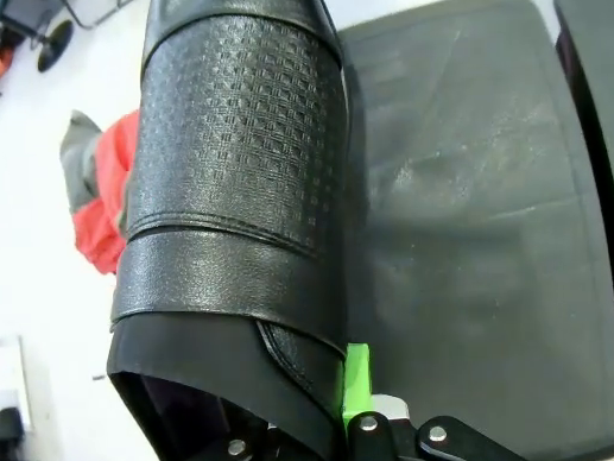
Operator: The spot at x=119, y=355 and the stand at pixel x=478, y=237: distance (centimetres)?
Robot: Roughly 15.7cm.
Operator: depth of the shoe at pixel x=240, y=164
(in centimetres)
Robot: Roughly 11.5cm.
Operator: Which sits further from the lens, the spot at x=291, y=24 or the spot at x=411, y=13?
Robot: The spot at x=411, y=13.
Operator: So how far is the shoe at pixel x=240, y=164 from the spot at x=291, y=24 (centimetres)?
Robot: Roughly 5.1cm.
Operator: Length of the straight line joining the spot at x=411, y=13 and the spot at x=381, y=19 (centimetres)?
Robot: Roughly 1.5cm.
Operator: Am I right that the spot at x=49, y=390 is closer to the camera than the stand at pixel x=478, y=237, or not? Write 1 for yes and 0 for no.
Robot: 0
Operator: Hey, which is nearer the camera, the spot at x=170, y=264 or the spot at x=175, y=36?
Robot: The spot at x=170, y=264.
